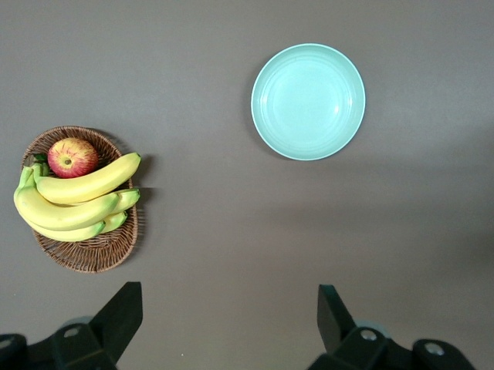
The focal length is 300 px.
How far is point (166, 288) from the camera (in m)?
0.61
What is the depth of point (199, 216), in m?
0.58
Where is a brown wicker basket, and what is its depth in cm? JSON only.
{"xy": [95, 254], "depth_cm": 58.5}
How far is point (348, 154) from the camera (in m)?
0.56
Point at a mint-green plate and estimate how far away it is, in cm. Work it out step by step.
Pixel: (307, 103)
Edges: (307, 43), (307, 159)
Size in pixels = 159 - 43 = 116 px
True size ~ 19.7 cm
Depth = focal length * true size / size in pixels = 300 * 19.7 / 116 = 50.9 cm
